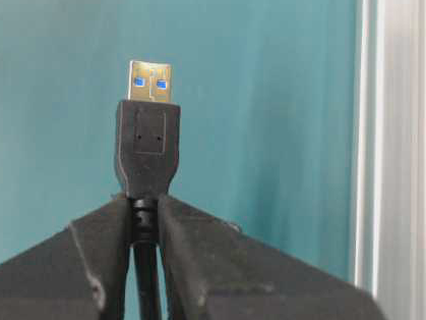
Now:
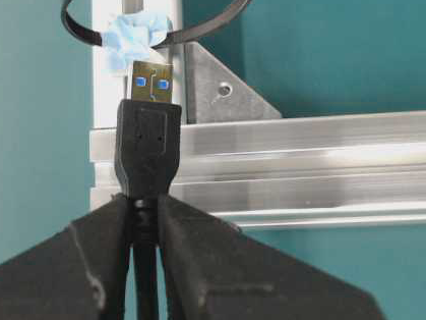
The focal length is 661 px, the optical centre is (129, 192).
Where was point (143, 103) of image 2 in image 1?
moved
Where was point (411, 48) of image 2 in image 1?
out of view
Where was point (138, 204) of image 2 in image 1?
moved
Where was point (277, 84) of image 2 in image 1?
out of view
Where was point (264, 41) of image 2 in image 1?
out of view
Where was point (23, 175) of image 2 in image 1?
out of view
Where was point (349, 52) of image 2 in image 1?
out of view
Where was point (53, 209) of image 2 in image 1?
out of view
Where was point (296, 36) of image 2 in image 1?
out of view
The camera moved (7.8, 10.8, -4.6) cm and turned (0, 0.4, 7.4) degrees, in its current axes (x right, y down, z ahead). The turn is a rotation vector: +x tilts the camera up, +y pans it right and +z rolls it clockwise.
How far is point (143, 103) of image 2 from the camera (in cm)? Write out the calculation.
Same point in image 1: it moved, so can't triangulate
Estimated depth: about 16.6 cm
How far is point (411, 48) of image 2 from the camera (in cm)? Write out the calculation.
Same point in image 1: out of view, so can't triangulate
Estimated depth: about 22.7 cm
